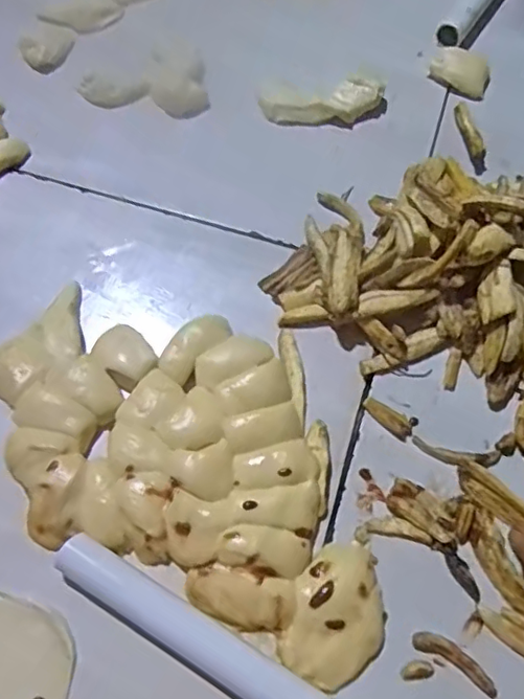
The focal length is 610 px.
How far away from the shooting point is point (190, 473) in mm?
403

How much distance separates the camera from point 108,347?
17.50 inches

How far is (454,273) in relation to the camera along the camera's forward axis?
1.425ft

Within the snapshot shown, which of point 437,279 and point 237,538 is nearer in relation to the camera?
point 237,538

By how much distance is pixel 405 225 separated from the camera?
447 mm

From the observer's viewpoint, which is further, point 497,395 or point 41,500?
point 497,395

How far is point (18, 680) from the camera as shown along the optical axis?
14.72 inches

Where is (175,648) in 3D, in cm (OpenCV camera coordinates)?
(-5.4, 18.4, 38.7)

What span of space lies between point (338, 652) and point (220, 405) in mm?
165

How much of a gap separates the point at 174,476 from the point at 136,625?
9.2 centimetres

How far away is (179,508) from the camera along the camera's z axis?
1.294ft

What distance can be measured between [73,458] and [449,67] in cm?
46.3

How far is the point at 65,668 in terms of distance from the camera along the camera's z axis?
1.236 ft

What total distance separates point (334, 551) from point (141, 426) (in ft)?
0.491

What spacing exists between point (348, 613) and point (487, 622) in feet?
0.285

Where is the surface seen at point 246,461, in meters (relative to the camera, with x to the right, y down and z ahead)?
(-0.011, 0.074, 0.407)

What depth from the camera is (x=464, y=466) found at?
41.9 centimetres

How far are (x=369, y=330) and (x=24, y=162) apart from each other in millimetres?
336

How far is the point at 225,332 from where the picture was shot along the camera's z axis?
0.456m

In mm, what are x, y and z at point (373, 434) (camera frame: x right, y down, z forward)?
(78, 59, 433)

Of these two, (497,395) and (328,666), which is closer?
(328,666)
